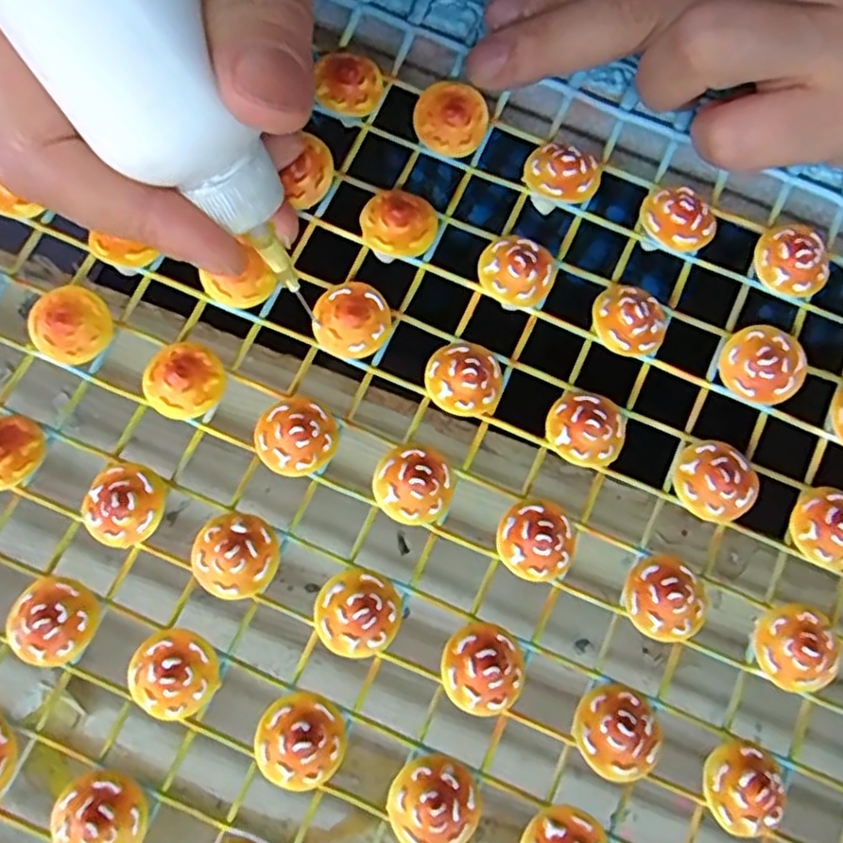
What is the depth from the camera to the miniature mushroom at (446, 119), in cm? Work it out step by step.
Edge pixels: (450, 81), (450, 158)
Physical size parallel to the image plane ~ 2.1 cm
Apparent size = 158 - 81 = 77 px
Focal length ~ 700 px
Depth = focal length * physical size / apparent size = 700 * 2.1 / 77 = 19.1 cm
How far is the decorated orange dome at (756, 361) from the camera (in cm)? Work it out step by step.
Edge pixels: (717, 365), (807, 365)
Physical size parallel to the image plane ~ 2.3 cm
Apparent size = 807 - 717 = 90 px
Depth = focal length * physical size / apparent size = 700 * 2.3 / 90 = 17.9 cm
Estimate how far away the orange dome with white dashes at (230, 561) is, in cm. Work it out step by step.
Edge pixels: (190, 554), (280, 554)
Physical size parallel to the image plane ~ 2.1 cm
Apparent size = 280 - 190 = 90 px
Depth = focal length * physical size / apparent size = 700 * 2.1 / 90 = 16.3 cm
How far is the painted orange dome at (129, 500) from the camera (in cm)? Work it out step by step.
Edge pixels: (81, 505), (165, 505)
Physical size parallel to the image plane ~ 2.0 cm
Apparent size = 165 - 81 = 84 px
Depth = focal length * physical size / apparent size = 700 * 2.0 / 84 = 16.7 cm
